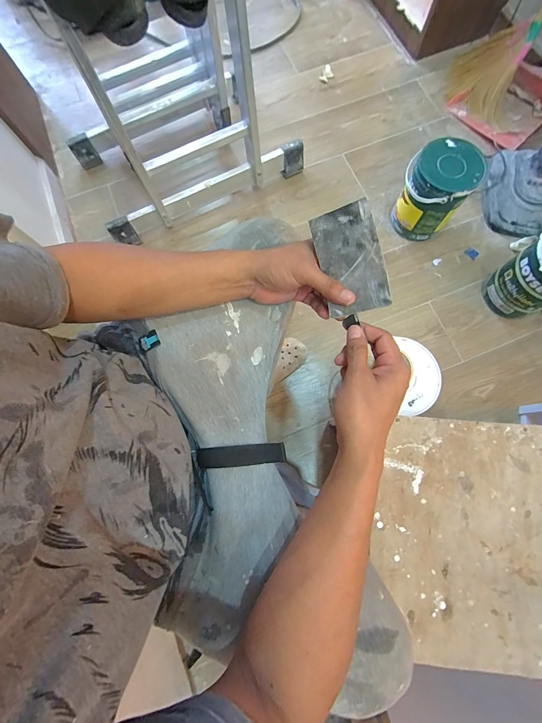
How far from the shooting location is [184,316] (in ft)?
1.309

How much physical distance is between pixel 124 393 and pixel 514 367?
3.295 ft

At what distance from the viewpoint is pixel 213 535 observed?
357mm

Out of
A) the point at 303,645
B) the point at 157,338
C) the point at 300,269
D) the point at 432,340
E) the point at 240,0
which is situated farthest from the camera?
the point at 432,340

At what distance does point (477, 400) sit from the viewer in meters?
0.798

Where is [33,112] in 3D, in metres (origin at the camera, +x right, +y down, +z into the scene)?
(-0.858, -0.901, 1.045)

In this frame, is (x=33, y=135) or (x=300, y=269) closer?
(x=300, y=269)

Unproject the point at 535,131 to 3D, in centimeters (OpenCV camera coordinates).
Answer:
(89.9, -78.2, 98.4)

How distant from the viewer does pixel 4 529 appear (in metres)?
0.179

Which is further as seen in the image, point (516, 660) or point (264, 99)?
point (264, 99)

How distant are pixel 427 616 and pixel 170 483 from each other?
1.414ft

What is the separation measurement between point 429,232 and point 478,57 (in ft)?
2.557

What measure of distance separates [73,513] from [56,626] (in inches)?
2.88

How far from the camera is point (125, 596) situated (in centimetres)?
22.7

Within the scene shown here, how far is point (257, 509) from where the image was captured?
13.63 inches

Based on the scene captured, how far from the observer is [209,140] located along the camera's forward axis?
0.793m

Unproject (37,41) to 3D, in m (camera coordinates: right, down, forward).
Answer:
(-0.941, -1.291, 1.168)

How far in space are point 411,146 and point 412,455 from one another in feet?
3.578

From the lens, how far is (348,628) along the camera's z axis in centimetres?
24.8

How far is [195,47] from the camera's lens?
2.915ft

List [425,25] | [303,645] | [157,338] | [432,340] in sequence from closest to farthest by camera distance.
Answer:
[303,645], [157,338], [432,340], [425,25]

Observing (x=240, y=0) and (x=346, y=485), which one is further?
(x=240, y=0)

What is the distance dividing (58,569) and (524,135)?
1.578m
